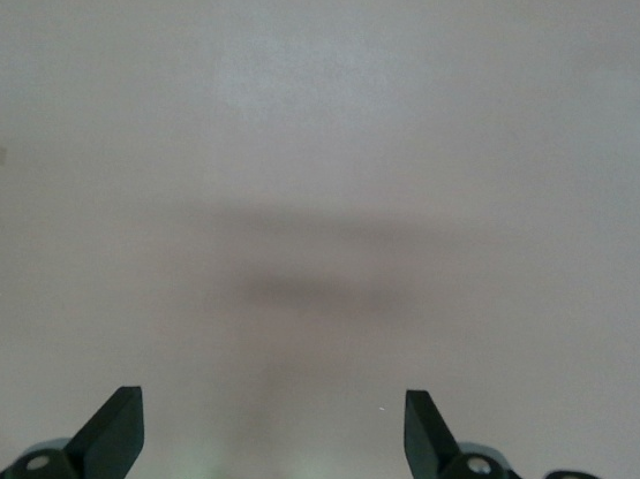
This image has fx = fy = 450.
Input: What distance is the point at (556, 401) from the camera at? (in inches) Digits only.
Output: 25.7
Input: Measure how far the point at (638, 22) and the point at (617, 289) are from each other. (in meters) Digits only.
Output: 0.337
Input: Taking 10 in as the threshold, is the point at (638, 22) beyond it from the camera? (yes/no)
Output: yes
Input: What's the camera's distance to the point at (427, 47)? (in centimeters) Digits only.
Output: 53.9
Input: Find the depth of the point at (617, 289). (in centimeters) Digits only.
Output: 61.4
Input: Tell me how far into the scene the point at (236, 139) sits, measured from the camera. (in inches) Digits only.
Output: 22.0
